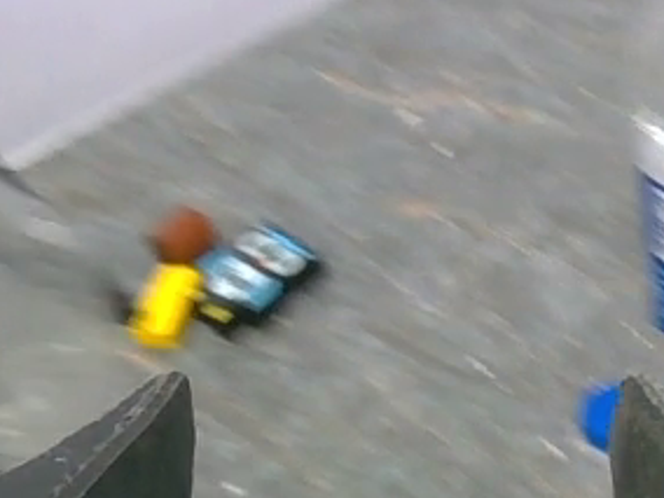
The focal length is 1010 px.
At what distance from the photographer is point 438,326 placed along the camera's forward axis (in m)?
0.519

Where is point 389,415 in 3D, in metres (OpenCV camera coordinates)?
(0.028, 0.080, 0.484)

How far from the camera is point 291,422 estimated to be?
1.634ft

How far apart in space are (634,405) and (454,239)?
435mm

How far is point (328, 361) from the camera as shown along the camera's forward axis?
521 mm

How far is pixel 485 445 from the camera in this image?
456 mm

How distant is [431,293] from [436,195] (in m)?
0.081

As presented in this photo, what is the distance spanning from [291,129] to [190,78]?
0.126 meters

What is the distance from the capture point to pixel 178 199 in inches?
26.11

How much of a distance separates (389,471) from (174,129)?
355mm

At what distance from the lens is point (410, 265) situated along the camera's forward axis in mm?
558

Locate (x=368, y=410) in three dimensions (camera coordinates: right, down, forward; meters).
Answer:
(0.019, 0.079, 0.489)

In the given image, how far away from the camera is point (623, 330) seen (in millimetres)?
481

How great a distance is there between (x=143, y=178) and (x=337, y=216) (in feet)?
0.518

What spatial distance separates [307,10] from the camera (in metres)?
0.809

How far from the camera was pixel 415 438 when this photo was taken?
469mm

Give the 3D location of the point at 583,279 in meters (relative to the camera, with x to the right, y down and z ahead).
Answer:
(0.131, 0.016, 0.514)
